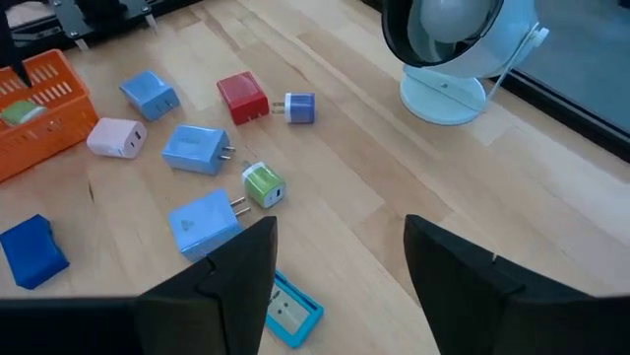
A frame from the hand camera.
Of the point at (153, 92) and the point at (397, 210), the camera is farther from the point at (153, 92).
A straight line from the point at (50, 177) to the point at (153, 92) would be 5.7 in long.
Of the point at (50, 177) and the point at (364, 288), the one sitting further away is the point at (50, 177).
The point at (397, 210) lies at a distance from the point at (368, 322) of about 4.3 in.
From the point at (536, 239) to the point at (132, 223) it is 15.4 in.
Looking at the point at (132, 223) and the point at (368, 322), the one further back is the point at (132, 223).
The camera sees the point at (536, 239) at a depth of 11.7 in.
